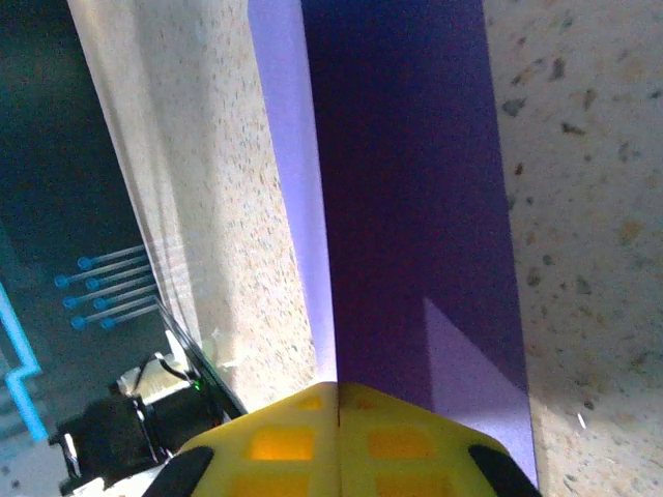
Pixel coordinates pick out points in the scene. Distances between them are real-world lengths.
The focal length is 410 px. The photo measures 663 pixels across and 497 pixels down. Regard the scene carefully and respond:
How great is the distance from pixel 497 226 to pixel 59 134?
27.90 inches

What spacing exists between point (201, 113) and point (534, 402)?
0.684 feet

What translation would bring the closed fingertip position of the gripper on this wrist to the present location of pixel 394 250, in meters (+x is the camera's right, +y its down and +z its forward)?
(0.014, -0.035, 0.012)

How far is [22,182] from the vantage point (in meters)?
0.592

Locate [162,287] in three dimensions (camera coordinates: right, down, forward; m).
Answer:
(-0.251, 0.051, 0.593)

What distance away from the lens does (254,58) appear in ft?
0.502

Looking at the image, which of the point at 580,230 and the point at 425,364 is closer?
the point at 580,230

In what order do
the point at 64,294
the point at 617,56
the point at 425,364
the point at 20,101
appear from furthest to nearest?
the point at 64,294, the point at 20,101, the point at 425,364, the point at 617,56

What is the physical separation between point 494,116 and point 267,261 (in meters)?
0.147

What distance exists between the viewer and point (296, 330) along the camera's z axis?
0.203 m

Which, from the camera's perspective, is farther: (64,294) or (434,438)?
(64,294)

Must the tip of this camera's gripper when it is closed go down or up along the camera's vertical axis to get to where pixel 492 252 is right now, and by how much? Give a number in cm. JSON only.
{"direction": "up", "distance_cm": 3.5}

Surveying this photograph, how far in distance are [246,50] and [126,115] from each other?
324 millimetres

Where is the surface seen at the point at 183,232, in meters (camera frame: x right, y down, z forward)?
(-0.131, -0.018, 0.356)

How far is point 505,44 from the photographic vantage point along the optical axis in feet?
0.241

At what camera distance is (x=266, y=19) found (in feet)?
0.448

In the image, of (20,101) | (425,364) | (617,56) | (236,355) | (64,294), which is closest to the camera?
(617,56)

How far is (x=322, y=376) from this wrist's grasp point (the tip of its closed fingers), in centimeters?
10.2

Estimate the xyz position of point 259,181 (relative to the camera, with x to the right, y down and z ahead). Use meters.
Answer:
(-0.033, -0.032, 0.185)

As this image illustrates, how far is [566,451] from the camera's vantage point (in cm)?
9.0

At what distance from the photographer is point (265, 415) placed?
74 millimetres

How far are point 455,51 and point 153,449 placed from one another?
1.458ft

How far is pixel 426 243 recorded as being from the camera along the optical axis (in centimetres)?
9.9

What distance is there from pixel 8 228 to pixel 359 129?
693 mm

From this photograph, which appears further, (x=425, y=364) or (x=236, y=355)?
(x=236, y=355)

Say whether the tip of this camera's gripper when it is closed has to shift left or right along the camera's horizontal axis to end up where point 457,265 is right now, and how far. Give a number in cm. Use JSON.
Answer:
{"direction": "right", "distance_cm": 2.8}

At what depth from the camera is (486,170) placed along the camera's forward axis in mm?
84
